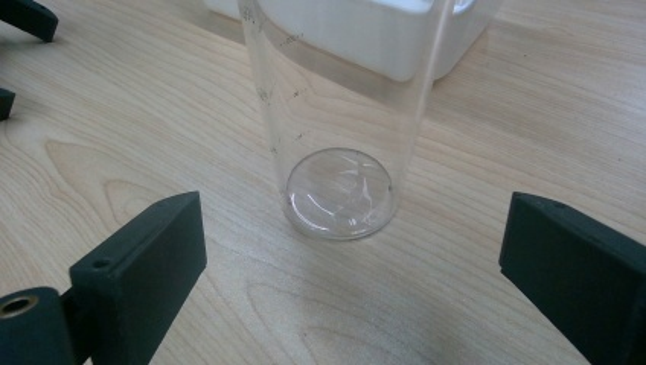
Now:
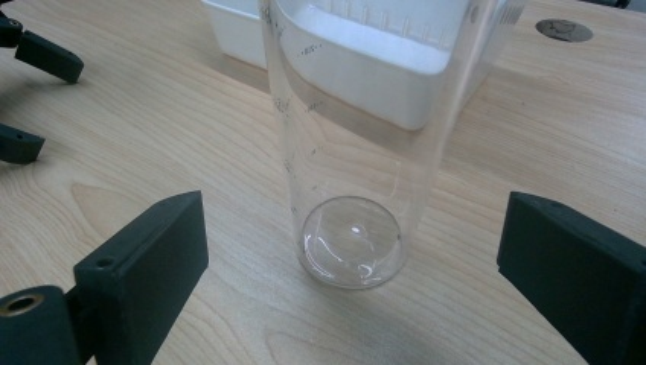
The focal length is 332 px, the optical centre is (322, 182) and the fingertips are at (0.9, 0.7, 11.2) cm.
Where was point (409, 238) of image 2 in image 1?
[399, 188]
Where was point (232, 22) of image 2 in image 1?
out of view
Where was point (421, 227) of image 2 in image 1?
[413, 178]
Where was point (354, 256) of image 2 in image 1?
[342, 207]
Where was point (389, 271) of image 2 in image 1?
[379, 222]
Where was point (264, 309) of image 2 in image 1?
[246, 261]
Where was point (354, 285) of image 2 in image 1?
[341, 236]
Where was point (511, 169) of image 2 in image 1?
[510, 120]
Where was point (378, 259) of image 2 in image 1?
[368, 210]
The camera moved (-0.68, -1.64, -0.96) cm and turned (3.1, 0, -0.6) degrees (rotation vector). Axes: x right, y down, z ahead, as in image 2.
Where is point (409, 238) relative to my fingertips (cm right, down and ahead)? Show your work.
Match in image 1: (399, 188)
Lens distortion: small
Corrected for the turn = (399, 188) rotated by (-3.1, 0, 0.6) degrees = (399, 207)
Disparity in y = 207 - 238 = -31 px
Pixels from centre = 207 - 182 = 25 px
Depth = (focal length * move down - pixels from centre * move ahead) / disparity = (332 * (-1.64) - 25 * (-0.96)) / (-31) = (-544.48 - (-24)) / (-31) = -520.48 / (-31) = 16.8 cm
Right of the camera = (x - centre x) * depth / focal length = (409 - 322) * 16.8 / 332 = 4.4 cm
Down from the camera = (y - centre y) * depth / focal length = (238 - 182) * 16.8 / 332 = 2.8 cm
Offset = (right, down, depth) - fingertips = (4.4, 2.8, 16.8) - (0.9, 0.7, 11.2) = (3.5, 2.1, 5.6) cm
Between the fingers? no
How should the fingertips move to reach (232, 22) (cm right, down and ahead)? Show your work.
Match in image 1: out of view, so can't triangulate
Estimated depth ≈ 24.9 cm
Right of the camera = (x - centre x) * depth / focal length = (232 - 322) * 24.9 / 332 = -6.8 cm
Down from the camera = (y - centre y) * depth / focal length = (22 - 182) * 24.9 / 332 = -12.0 cm
Offset = (right, down, depth) - fingertips = (-6.8, -12.0, 24.9) - (0.9, 0.7, 11.2) = (-7.7, -12.7, 13.7) cm
Between the fingers? no
